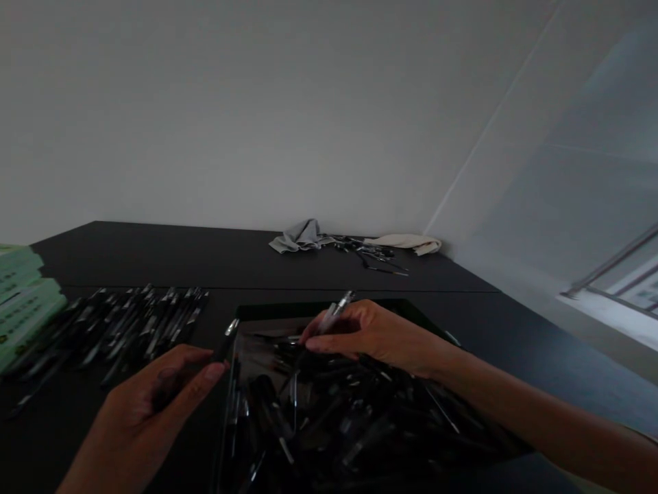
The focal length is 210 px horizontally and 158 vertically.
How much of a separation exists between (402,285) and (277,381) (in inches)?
16.63

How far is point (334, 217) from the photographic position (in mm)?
986

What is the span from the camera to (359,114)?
1155mm

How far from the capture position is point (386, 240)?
879 mm

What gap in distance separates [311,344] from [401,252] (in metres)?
0.67

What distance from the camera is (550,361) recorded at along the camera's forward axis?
0.53m

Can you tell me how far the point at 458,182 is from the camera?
83.8 centimetres

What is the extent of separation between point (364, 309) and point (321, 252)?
50.7 cm

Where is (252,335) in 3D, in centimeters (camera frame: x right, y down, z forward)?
(-12.5, 19.1, 33.5)

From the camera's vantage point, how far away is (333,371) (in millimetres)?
296

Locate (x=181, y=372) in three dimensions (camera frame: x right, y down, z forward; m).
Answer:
(-0.113, 0.127, 0.152)

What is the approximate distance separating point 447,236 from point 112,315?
981 millimetres

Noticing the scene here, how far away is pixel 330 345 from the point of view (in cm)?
18.6

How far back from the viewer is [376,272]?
0.64m

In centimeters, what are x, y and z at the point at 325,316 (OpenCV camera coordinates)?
(-0.4, 8.8, 20.4)

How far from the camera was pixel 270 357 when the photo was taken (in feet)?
1.00
